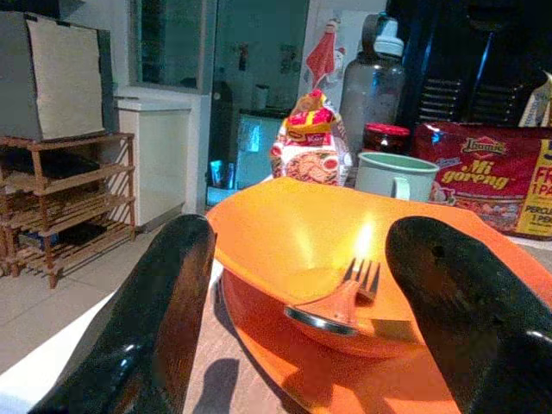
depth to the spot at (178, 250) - 0.076 m
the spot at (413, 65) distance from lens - 0.584 m
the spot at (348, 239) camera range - 0.257 m
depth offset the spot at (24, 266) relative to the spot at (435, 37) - 0.893 m
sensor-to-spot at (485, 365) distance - 0.065 m
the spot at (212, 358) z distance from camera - 0.176 m
